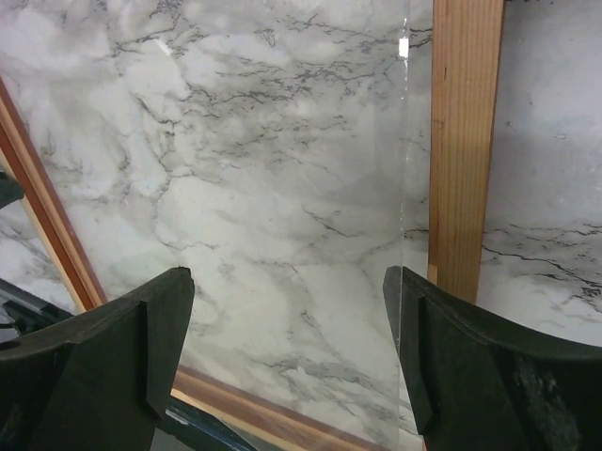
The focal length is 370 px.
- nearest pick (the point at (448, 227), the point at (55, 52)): point at (448, 227)
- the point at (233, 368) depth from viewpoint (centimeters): 29.3
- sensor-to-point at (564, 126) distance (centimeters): 11.7
